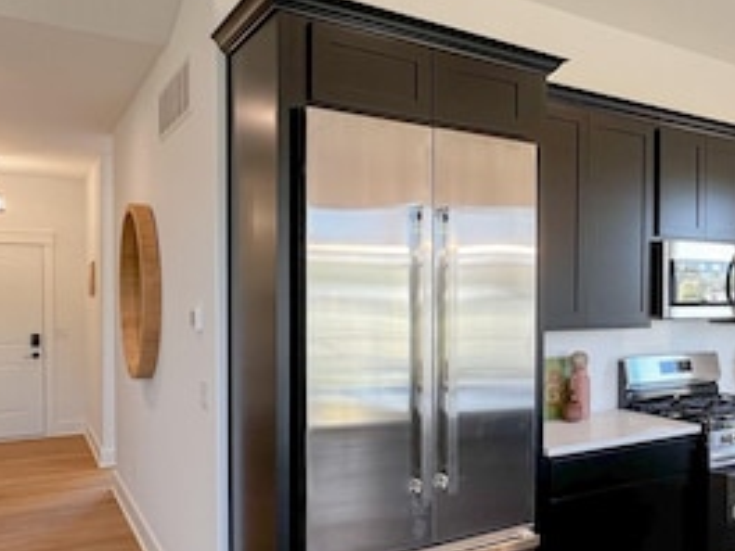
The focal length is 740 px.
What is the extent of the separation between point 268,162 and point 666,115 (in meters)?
2.12

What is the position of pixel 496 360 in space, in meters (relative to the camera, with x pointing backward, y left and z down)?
(-2.69, -0.49, 0.32)

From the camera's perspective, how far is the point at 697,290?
3609 mm

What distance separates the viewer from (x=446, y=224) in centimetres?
262

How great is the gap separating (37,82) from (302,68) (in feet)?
9.62

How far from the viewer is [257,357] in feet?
8.63

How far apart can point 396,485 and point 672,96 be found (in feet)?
9.27

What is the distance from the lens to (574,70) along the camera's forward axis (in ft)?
12.3

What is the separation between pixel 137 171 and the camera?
4.93 m

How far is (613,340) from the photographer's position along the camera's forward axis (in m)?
3.75

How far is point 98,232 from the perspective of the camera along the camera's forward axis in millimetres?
7202

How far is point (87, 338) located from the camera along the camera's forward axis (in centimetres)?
848

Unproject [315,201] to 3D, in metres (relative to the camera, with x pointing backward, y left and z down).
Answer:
(-2.44, 0.12, -0.22)

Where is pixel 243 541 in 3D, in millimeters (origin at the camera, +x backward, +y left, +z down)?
(-2802, 395, 952)

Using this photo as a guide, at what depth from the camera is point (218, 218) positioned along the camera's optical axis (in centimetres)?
295

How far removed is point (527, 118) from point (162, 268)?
6.80ft

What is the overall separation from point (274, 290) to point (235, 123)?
29.9 inches
